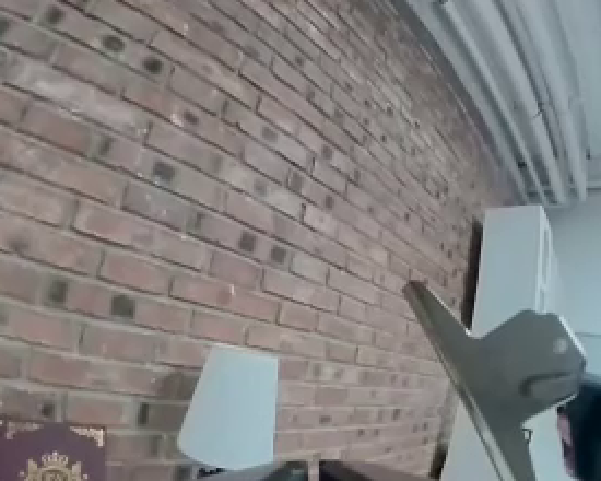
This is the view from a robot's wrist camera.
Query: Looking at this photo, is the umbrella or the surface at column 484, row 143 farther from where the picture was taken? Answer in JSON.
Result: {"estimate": null}
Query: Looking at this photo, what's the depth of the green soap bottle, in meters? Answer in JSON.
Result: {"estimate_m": null}
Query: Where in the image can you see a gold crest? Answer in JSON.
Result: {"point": [53, 471]}
